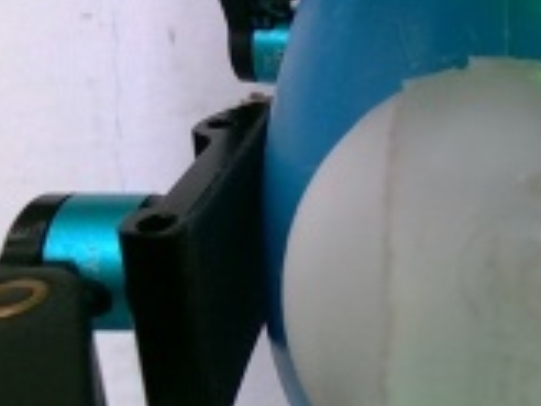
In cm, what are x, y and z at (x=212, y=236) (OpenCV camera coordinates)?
(-0.6, 0.4, 8.7)

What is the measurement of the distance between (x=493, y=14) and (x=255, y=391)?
0.898 ft

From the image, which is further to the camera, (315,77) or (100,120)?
(100,120)

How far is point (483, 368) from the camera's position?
55 millimetres

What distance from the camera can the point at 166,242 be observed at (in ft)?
0.268

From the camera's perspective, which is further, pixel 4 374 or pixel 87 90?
pixel 87 90

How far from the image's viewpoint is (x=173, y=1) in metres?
0.324

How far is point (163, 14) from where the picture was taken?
32.5 cm

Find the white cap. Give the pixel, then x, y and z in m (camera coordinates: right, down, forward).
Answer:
[516, 302], at (0.019, 0.008, 0.054)

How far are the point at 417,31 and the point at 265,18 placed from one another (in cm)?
9.2

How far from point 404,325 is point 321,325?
0.016 meters

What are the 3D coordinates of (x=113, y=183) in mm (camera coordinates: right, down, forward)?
(-66, -10, 337)

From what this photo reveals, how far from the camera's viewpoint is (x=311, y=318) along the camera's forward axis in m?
0.072

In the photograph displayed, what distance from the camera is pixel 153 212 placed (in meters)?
0.088

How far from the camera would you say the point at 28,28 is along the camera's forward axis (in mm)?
342

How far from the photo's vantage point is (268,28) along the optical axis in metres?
0.166

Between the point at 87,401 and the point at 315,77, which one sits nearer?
the point at 87,401

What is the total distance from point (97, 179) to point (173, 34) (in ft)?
0.235
